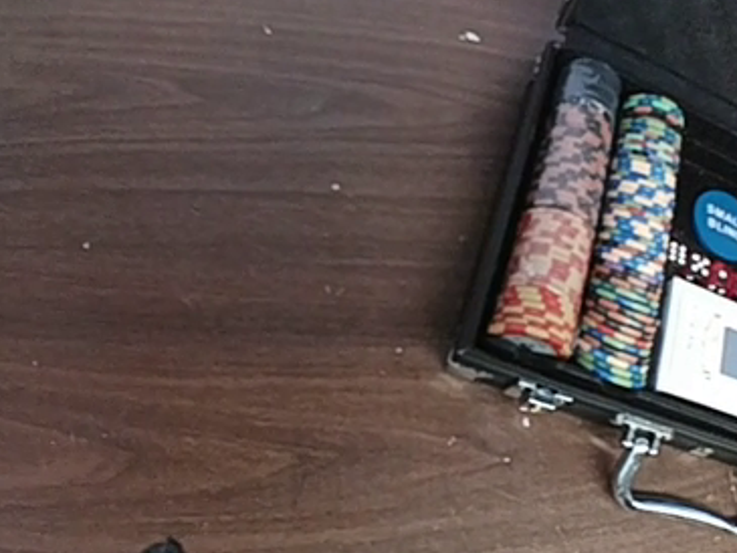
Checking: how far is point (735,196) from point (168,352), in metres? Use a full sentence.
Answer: The Euclidean distance from point (735,196) to point (168,352) measures 0.350 metres.
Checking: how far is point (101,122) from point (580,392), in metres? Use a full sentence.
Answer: The Euclidean distance from point (101,122) to point (580,392) measures 0.278 metres.
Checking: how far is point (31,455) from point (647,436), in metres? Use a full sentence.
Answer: The Euclidean distance from point (31,455) to point (647,436) measures 0.286 metres.
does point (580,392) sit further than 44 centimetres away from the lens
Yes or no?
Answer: No
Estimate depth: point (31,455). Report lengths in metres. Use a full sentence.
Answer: From the lens, point (31,455) is about 0.277 metres away.
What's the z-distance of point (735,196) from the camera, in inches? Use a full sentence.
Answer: The range from the camera to point (735,196) is 15.4 inches.
